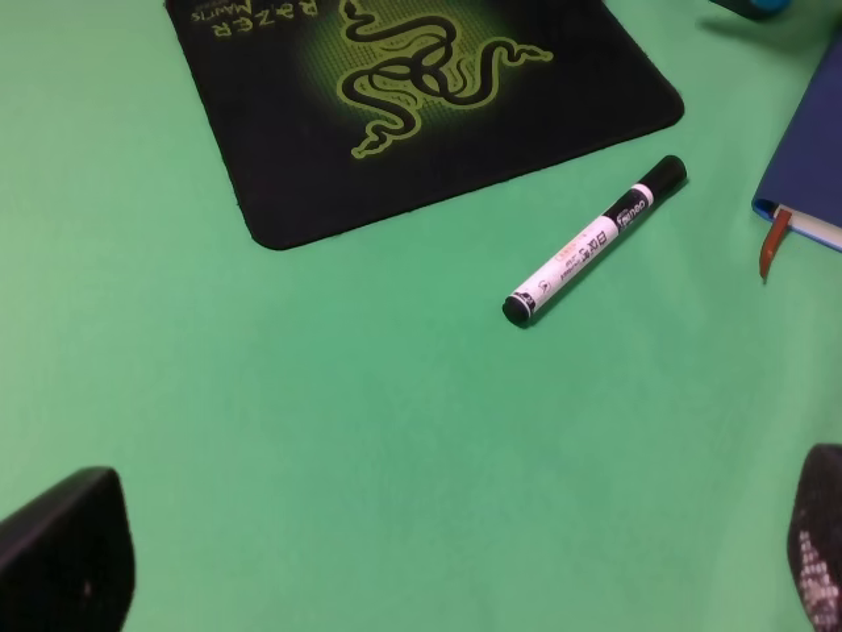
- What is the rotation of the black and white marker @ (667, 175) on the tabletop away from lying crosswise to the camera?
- approx. 45°
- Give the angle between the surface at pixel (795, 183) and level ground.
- approx. 2°
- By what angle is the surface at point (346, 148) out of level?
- approx. 1°
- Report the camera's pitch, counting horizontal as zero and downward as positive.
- approx. 58°
